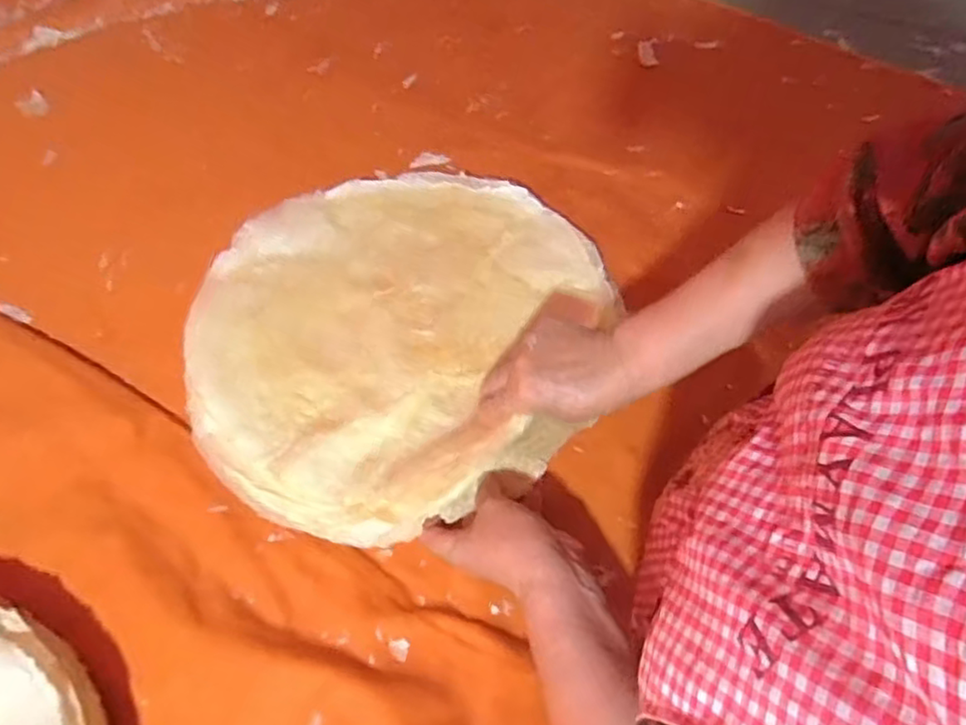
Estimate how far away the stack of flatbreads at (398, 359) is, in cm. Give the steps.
Edges: (193, 300), (613, 300)
Physical size ~ 39.3 cm
Apparent size = 613 - 193 = 420 px
Focal length ~ 660 px
Depth = focal length * physical size / apparent size = 660 * 39.3 / 420 = 61.8 cm
